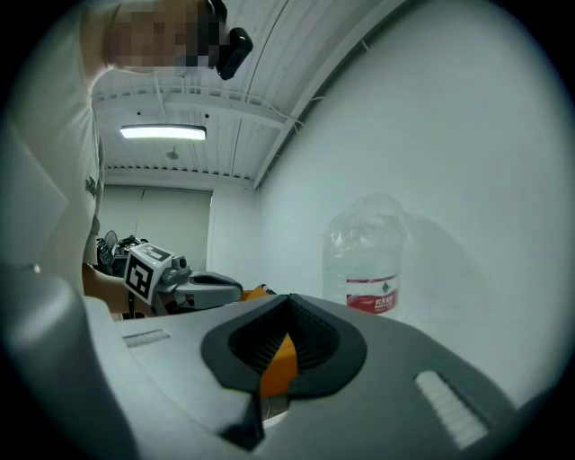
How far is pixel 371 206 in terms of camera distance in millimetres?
359

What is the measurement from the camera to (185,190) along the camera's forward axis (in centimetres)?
275.1

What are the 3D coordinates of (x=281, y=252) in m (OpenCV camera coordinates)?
(-0.109, 0.320, 1.726)

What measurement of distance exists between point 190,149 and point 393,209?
2.89 meters

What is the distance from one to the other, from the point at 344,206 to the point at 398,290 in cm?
61.0

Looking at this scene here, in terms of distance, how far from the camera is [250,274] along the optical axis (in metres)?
2.77

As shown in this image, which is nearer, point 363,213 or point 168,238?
point 363,213

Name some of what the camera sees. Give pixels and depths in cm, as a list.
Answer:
- bottle (368, 269): 32.3 cm

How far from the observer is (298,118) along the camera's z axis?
140.5 centimetres

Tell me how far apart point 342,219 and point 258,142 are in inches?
84.84

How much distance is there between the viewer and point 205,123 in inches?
56.13

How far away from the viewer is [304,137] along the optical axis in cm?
140.2

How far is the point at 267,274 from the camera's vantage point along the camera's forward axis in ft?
7.26

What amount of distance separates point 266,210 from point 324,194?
1.64 m

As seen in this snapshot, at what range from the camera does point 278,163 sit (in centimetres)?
209.4

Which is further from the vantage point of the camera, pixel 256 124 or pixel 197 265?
pixel 197 265

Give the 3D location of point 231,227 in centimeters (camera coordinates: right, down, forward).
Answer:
(-129.0, 1.3, 284.1)

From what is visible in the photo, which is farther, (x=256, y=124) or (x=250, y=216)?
(x=250, y=216)
